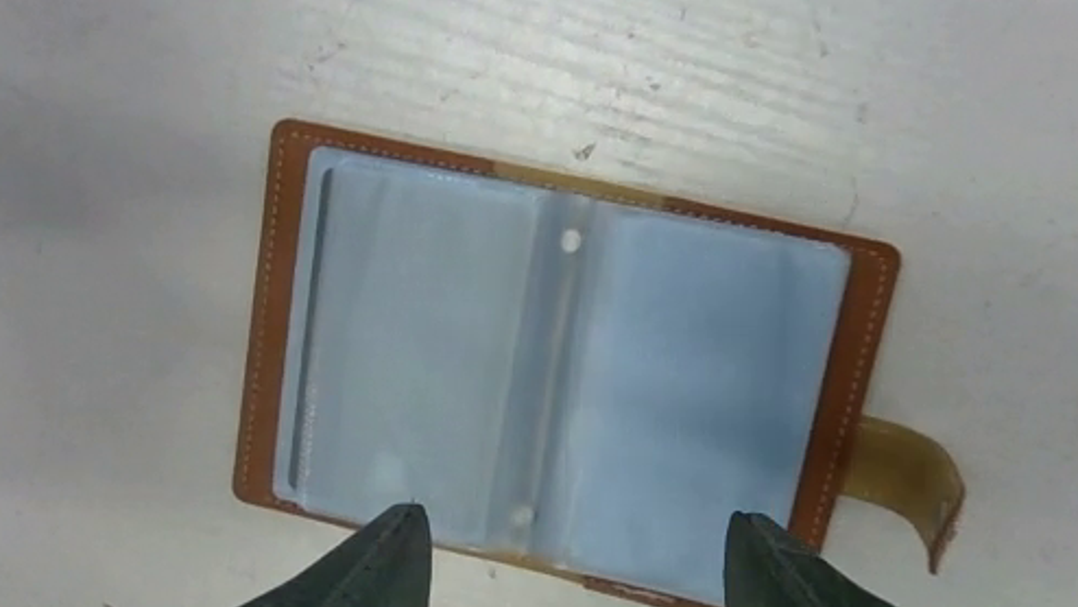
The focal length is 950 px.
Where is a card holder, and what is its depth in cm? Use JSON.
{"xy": [564, 352], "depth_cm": 23.6}
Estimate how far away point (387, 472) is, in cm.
25.0
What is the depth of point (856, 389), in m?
0.23
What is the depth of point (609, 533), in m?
0.24
